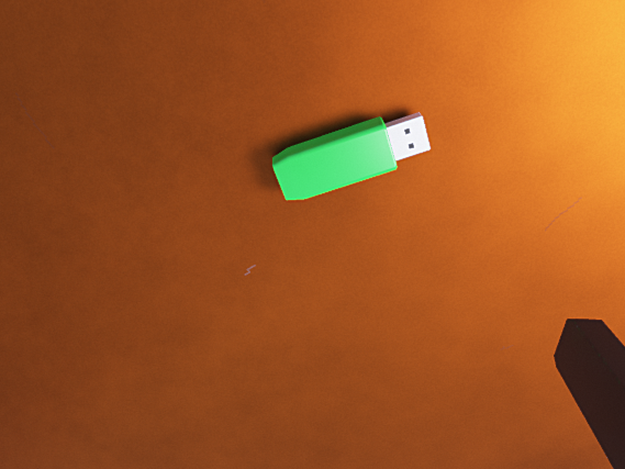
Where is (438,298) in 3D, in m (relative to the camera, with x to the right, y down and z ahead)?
(0.050, 0.025, 0.220)

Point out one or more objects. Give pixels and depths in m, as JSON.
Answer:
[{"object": "USB stick", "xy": [348, 155], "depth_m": 0.179}]

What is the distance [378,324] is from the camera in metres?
0.225

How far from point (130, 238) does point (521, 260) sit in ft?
0.481

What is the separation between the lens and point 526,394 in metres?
0.248

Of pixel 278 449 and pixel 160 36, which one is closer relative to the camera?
pixel 160 36

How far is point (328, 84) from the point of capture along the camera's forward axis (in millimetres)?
177

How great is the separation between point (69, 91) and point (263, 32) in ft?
0.212

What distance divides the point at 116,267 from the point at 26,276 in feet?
0.113

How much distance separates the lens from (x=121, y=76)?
6.81 inches

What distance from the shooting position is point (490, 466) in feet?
0.886

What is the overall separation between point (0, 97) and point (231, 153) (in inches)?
2.96

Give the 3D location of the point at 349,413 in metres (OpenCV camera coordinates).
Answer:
(0.017, 0.080, 0.249)

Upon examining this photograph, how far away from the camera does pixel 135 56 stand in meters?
0.170

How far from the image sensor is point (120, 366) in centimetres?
23.0

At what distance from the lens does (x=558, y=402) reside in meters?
0.251
